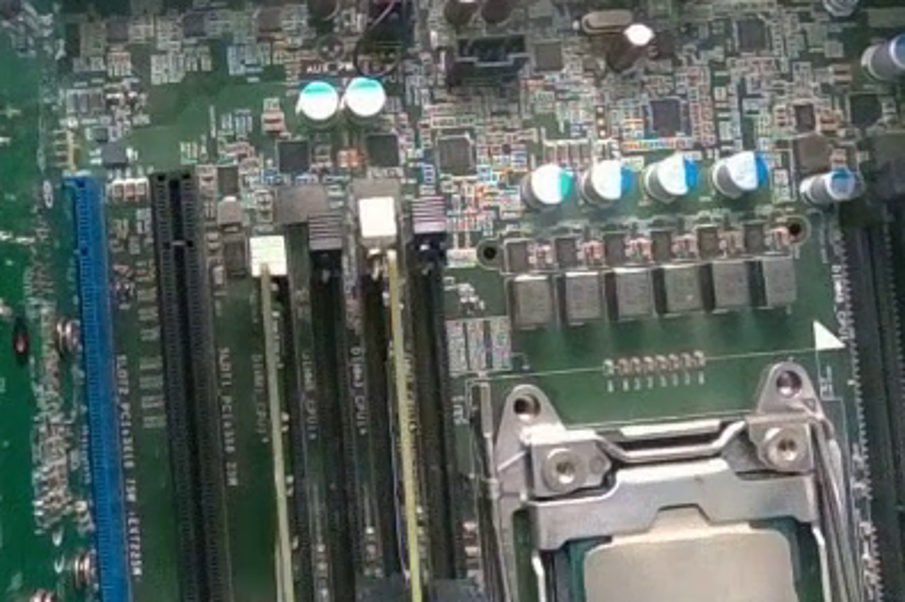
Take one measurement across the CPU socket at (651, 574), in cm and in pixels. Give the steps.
Actual size ≈ 7.6 cm
Edges: (496, 588), (856, 556)
Size in the image = √((856 - 496)² + (588 - 556)²) = 361 px
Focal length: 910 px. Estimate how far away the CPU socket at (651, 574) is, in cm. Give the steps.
Distance from the camera = focal length · actual size / size in the image = 910 · 7.6 / 361 = 19.2 cm
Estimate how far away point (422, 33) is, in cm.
19.1
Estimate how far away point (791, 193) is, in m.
0.193
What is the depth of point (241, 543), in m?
0.183
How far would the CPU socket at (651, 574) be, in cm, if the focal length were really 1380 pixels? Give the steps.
Distance from the camera = focal length · actual size / size in the image = 1380 · 7.6 / 361 = 29.1 cm
